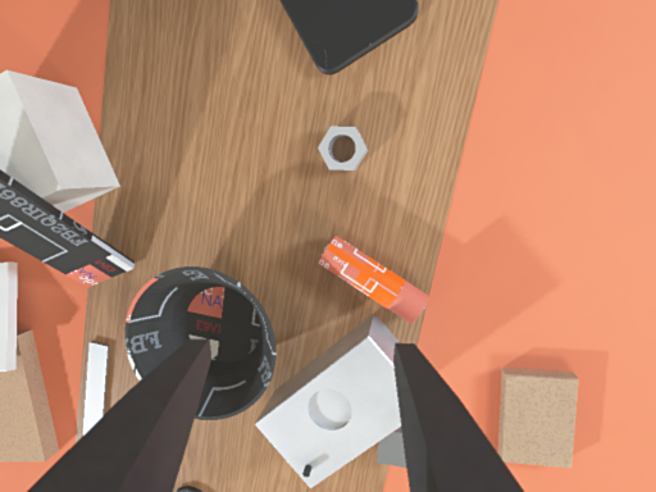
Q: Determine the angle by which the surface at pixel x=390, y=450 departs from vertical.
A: 90°
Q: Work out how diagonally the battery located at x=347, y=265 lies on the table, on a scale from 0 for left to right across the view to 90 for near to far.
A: 32°
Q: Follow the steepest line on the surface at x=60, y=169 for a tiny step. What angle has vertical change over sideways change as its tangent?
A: 89°
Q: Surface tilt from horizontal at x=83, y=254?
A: 46°
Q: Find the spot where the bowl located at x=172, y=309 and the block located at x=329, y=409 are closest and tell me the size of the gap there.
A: 1 cm
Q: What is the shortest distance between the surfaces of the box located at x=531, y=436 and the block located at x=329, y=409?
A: 5 cm
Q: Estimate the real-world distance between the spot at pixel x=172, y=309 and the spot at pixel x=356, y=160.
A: 16 cm
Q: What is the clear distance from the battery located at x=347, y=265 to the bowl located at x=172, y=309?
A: 4 cm
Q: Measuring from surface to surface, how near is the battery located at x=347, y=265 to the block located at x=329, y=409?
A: 1 cm
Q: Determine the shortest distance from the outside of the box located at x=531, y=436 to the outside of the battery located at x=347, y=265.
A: 7 cm
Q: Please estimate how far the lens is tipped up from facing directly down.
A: 14°
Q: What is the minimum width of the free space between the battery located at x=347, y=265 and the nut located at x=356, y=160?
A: 4 cm
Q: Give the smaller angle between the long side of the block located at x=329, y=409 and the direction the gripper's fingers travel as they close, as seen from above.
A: 43°
